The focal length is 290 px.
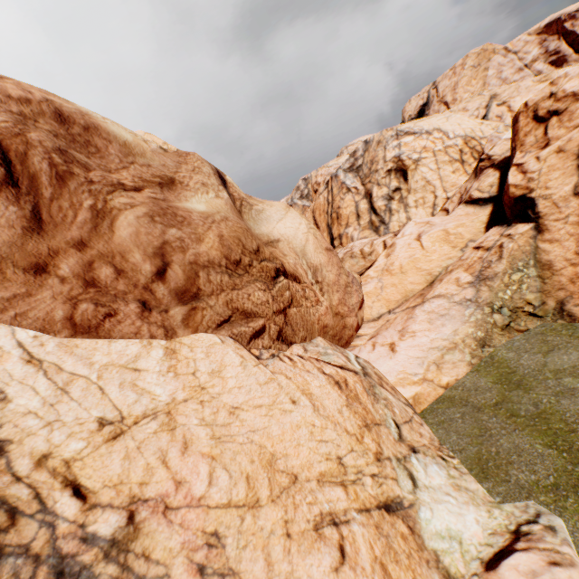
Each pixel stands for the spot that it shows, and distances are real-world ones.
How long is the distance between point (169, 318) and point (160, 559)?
4823 millimetres

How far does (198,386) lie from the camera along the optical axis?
6656 millimetres

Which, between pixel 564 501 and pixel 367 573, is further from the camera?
pixel 564 501

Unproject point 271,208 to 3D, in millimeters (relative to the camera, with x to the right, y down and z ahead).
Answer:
(-795, -3647, 13039)

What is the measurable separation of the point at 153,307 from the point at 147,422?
2.81 m

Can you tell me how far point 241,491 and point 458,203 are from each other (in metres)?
19.1

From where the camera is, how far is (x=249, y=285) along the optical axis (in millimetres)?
9352

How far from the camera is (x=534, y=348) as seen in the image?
984 centimetres

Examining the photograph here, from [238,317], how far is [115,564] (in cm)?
575

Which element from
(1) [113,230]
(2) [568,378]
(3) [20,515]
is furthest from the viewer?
(2) [568,378]

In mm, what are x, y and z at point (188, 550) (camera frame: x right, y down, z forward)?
(-1450, 3751, 4160)

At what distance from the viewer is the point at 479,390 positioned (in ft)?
30.5

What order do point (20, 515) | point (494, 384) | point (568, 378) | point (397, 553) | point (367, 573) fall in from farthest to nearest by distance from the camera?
point (494, 384) > point (568, 378) > point (397, 553) > point (367, 573) > point (20, 515)

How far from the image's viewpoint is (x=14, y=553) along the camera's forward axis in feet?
10.9

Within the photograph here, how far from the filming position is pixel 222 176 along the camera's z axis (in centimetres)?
1190

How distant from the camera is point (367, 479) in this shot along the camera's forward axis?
19.3 ft

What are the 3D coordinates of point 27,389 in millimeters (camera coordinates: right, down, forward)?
(-4598, 1755, 5082)

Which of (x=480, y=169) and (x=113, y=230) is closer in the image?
(x=113, y=230)

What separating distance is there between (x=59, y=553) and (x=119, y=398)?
2487mm

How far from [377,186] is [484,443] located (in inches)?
990

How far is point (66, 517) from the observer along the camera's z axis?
3.96 meters

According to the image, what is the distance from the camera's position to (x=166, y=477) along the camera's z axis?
4.78 meters

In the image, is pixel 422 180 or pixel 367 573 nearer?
pixel 367 573
